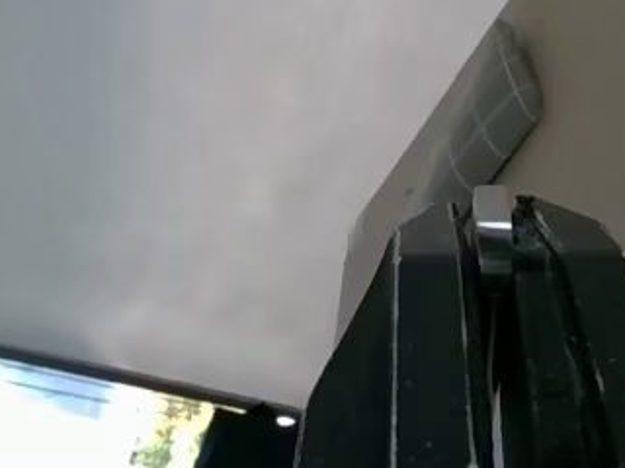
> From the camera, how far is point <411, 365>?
6.4 centimeters
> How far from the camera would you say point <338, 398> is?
6.6 centimeters
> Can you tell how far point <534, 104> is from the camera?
53.4 centimeters
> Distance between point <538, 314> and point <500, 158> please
50.7 centimeters
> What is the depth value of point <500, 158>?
55.9 centimeters
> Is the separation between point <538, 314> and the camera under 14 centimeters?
yes
